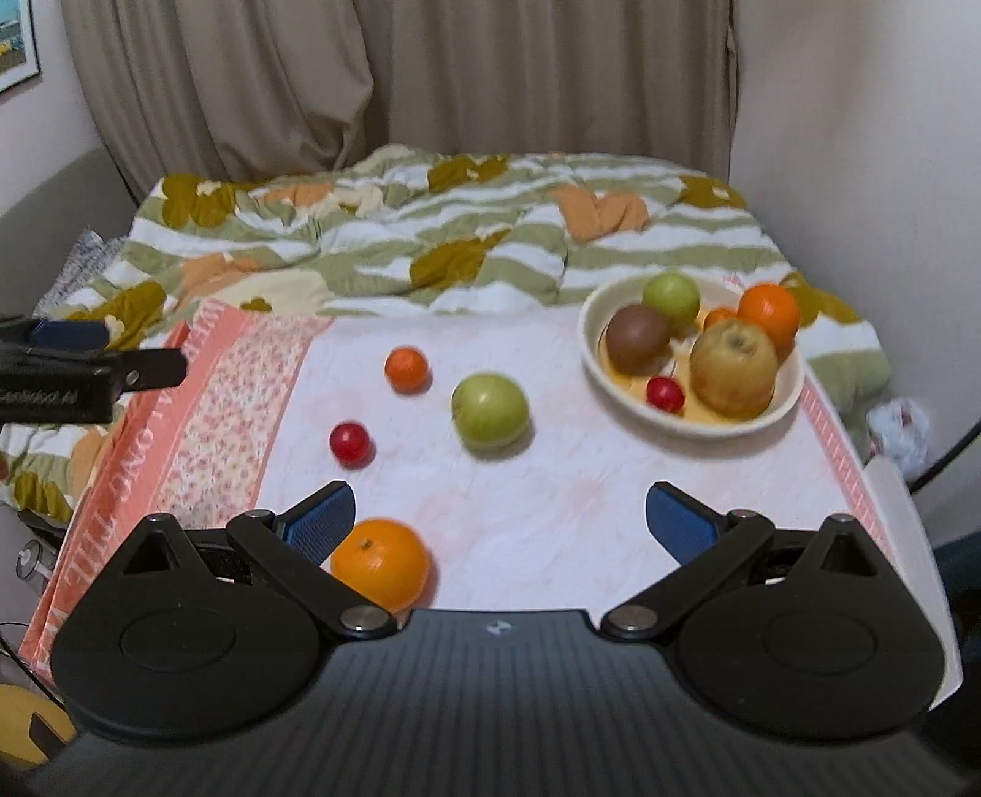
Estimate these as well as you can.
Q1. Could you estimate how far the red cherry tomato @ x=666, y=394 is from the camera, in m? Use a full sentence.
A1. Along the camera's viewing axis, the red cherry tomato @ x=666, y=394 is 0.324 meters out.

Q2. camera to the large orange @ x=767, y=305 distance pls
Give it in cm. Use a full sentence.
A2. The large orange @ x=767, y=305 is at a depth of 33.2 centimeters.

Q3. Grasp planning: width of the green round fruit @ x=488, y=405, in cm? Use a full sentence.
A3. The width of the green round fruit @ x=488, y=405 is 5.2 centimeters.

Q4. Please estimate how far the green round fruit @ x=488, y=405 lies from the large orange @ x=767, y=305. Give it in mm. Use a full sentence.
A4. The green round fruit @ x=488, y=405 and the large orange @ x=767, y=305 are 246 millimeters apart.

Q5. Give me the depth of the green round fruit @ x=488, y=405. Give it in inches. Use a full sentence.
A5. The z-distance from the camera to the green round fruit @ x=488, y=405 is 12.1 inches.

